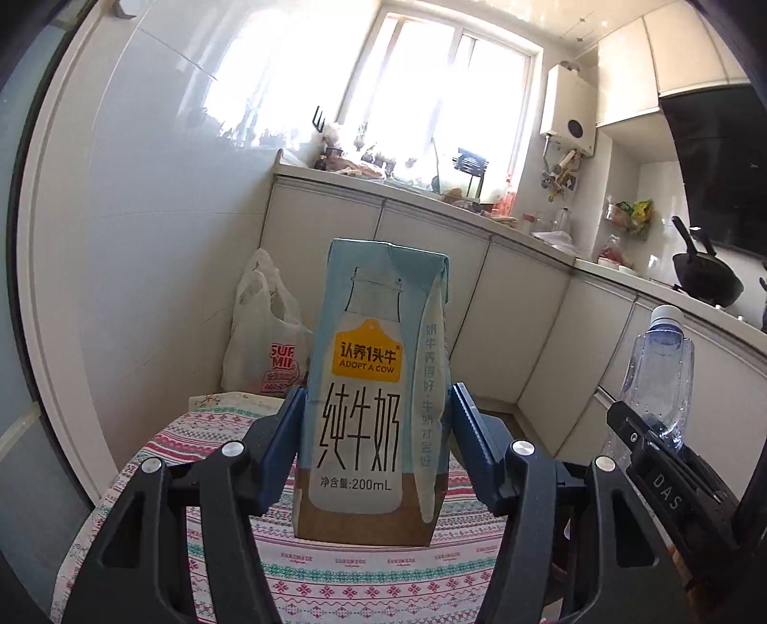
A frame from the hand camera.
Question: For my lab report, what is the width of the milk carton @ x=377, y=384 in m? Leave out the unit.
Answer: 0.052

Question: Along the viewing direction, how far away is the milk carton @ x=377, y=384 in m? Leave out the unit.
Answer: 0.103

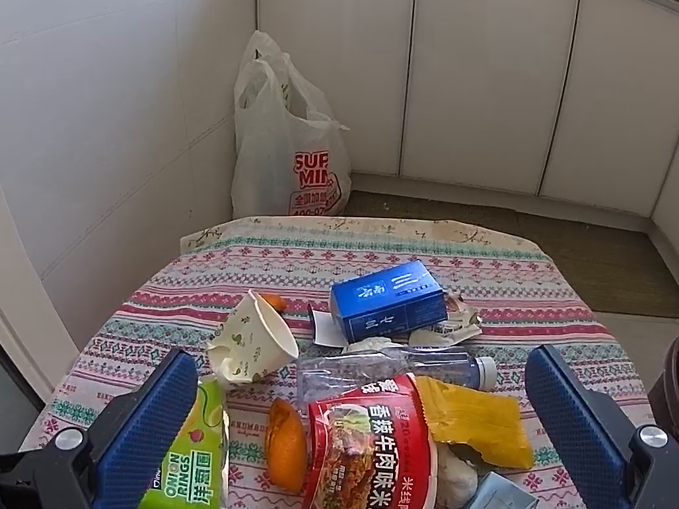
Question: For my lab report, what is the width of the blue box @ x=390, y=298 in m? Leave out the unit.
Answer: 0.069

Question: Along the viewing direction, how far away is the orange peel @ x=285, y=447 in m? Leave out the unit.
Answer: 0.288

